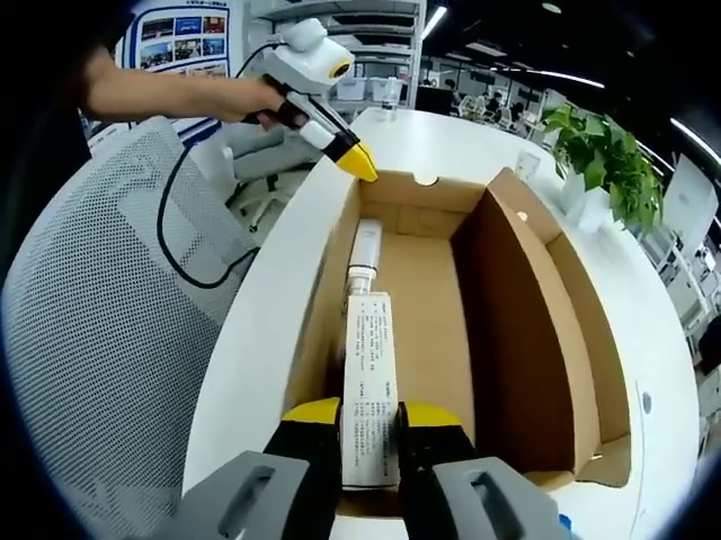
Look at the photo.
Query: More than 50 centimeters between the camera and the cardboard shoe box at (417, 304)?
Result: No
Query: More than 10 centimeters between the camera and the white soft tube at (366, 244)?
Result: Yes
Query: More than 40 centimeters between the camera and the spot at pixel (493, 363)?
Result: No
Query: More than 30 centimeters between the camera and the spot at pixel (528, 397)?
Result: No
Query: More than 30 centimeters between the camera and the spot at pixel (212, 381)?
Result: No
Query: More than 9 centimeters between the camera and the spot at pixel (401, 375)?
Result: Yes
